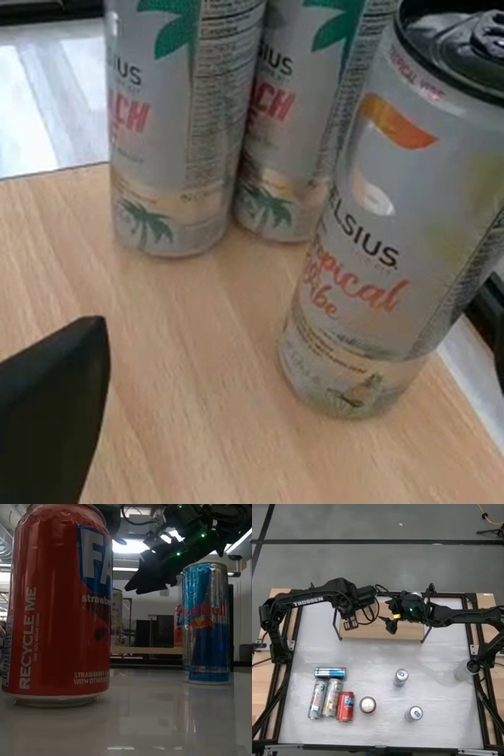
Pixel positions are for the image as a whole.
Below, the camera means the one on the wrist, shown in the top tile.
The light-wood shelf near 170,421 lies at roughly 24.2 cm from the camera.
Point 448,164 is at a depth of 15.3 cm.
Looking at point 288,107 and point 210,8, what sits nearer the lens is point 210,8.
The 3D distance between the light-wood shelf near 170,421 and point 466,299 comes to 12.1 cm.
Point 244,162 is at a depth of 28.6 cm.
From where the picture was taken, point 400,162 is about 15.9 cm away.
